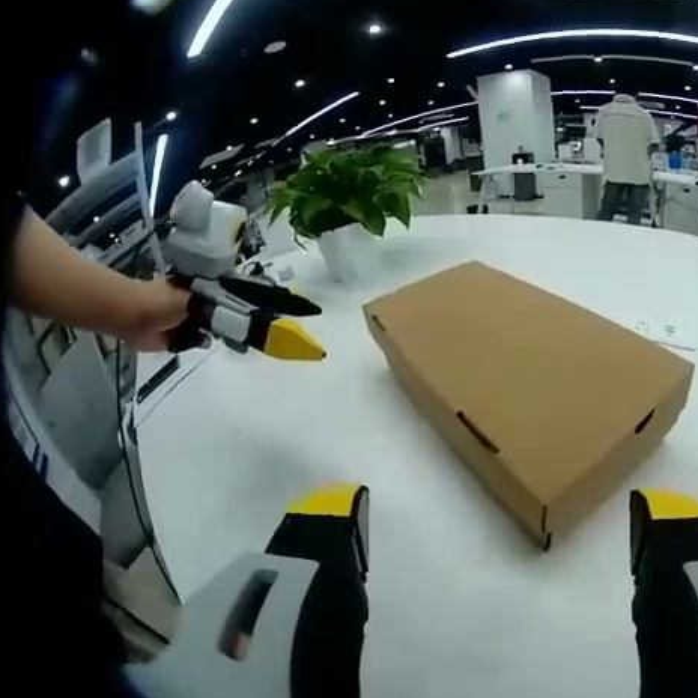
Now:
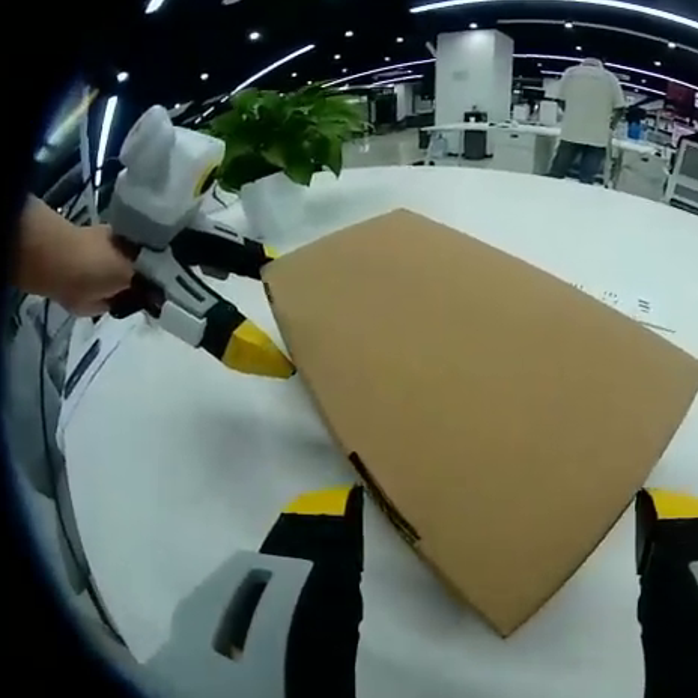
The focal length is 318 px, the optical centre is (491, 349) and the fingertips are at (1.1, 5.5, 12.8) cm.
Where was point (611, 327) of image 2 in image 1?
[617, 342]
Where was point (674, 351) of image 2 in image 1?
[669, 357]
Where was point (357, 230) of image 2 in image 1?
[436, 279]
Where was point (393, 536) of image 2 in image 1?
[465, 490]
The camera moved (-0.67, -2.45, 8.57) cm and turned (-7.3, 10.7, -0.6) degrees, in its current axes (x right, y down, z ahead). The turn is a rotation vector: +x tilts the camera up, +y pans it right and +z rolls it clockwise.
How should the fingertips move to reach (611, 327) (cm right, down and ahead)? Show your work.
In image 1: (617, 342)
Lens distortion: too large to triangulate
Depth by eye ≈ 15.4 cm
Right of the camera ≈ 6.1 cm
Down from the camera ≈ -1.1 cm
Offset = (right, down, depth) - fingertips = (6.1, -1.1, 15.4) - (1.1, 5.5, 12.8) = (5.0, -6.6, 2.6) cm
Between the fingers? no
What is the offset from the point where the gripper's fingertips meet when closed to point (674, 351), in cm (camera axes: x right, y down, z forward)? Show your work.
In image 1: (669, 357)
Lens distortion: large, but it has little effect on this depth
Corrected for the turn = (669, 357) rotated by (7.3, -10.7, 0.6) degrees = (598, 319)
Parallax in x = 598 - 674 = -76 px
Pixels from centre = 598 - 491 = 107 px
Depth = (focal length × move right - pixels from centre × move ahead) / parallax = (318 × (-0.67) - 107 × 8.57) / (-76) = (-213.06 - 916.99) / (-76) = -1130.05 / (-76) = 14.9 cm
Right of the camera ≈ 9.8 cm
Down from the camera ≈ 0.1 cm
Offset = (right, down, depth) - fingertips = (9.8, 0.1, 14.9) - (1.1, 5.5, 12.8) = (8.7, -5.4, 2.1) cm
Between the fingers? no
